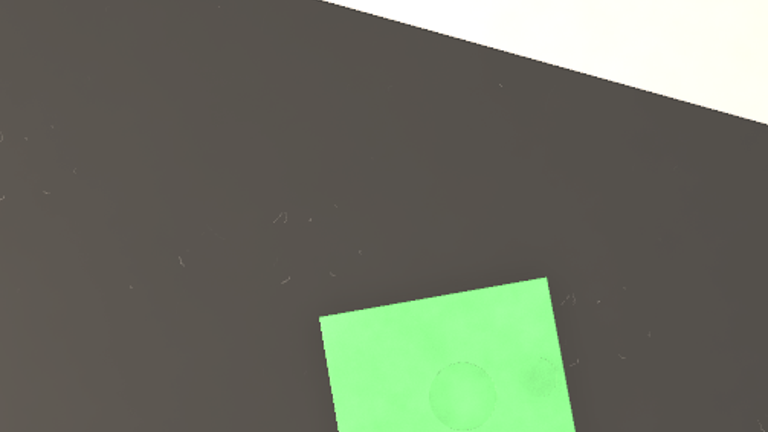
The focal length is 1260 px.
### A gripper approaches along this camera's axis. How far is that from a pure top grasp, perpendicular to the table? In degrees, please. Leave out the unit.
9

